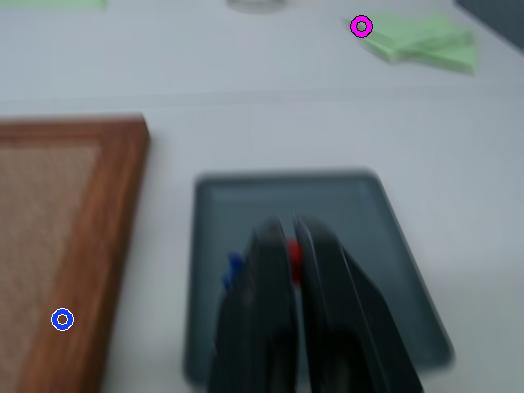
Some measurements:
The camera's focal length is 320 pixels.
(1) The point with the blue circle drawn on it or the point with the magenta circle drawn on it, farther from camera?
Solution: The point with the magenta circle drawn on it
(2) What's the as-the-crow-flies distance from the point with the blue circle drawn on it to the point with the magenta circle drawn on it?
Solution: 35.6 cm
